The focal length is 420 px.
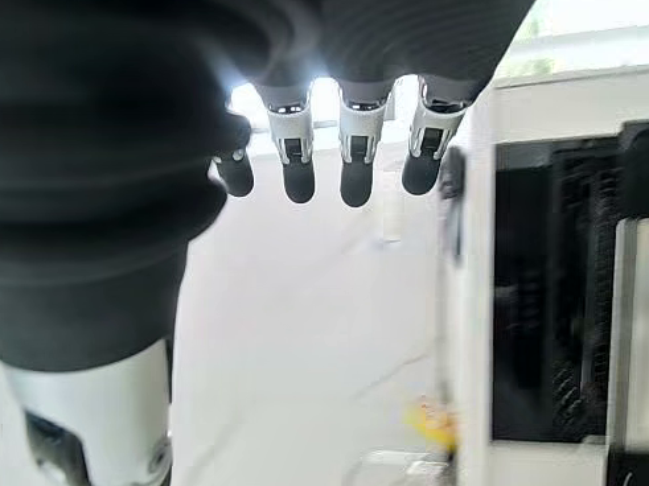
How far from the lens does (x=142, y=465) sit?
6.7cm

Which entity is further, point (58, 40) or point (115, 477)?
point (115, 477)

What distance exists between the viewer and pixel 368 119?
14.1 cm

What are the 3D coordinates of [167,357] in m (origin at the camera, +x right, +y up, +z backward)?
(-0.025, -0.019, -0.066)

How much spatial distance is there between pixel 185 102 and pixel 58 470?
0.059 m

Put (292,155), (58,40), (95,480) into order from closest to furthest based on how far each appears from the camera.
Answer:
(58,40) → (95,480) → (292,155)

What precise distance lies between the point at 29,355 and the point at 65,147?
3.1 cm

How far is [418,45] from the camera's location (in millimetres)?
84

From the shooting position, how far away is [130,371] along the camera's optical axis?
61 millimetres

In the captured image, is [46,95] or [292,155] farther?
[292,155]

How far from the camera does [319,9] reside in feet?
0.233

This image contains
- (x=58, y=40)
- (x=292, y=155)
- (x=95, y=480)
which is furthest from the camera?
(x=292, y=155)

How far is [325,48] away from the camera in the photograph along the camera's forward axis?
83 mm

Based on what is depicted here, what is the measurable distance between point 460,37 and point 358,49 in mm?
20

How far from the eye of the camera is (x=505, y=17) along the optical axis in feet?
0.261

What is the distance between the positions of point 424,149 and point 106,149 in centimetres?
13.1

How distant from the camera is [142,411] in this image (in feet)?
0.211

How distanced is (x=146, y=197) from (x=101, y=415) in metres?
0.034

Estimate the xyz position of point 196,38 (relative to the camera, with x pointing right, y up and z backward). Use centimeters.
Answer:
(-1.6, 2.5, -5.2)

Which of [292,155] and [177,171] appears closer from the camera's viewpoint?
[177,171]

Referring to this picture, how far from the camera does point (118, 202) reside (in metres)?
0.051

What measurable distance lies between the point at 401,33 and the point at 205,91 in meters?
0.043

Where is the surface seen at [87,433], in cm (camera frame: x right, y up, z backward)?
(-3.6, -2.9, -6.2)
